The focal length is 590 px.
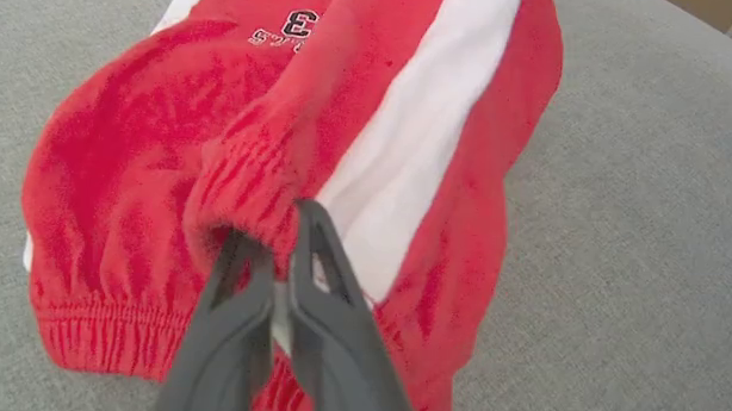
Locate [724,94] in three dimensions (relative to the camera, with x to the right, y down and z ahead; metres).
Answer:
(0.242, -0.076, 0.415)

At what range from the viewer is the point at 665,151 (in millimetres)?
353

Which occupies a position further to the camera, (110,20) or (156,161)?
(110,20)

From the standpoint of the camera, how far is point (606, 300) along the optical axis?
0.903 feet

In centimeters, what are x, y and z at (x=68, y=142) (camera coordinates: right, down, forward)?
(-11.2, -2.3, 21.0)

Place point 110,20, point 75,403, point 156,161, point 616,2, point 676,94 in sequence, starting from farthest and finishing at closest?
1. point 616,2
2. point 676,94
3. point 110,20
4. point 156,161
5. point 75,403

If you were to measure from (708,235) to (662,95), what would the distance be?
10.6 centimetres

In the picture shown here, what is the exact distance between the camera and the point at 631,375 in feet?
0.843

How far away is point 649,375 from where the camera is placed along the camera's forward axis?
0.854ft

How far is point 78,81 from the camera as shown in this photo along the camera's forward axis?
266 mm

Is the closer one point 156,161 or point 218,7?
point 156,161

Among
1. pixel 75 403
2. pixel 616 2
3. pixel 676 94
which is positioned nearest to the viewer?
pixel 75 403

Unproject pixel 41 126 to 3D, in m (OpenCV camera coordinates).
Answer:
(-0.143, -0.034, 0.242)

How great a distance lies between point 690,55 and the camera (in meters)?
0.439

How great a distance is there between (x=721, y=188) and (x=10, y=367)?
359mm

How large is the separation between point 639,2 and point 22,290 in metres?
0.486

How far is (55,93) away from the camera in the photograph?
10.13 inches

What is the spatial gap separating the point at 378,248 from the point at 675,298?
0.681 feet

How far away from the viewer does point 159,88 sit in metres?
0.251

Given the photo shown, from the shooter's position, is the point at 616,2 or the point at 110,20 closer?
the point at 110,20

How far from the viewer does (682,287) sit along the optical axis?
0.295 m

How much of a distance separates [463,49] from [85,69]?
19.3 centimetres

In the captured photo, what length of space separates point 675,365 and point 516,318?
2.87 inches
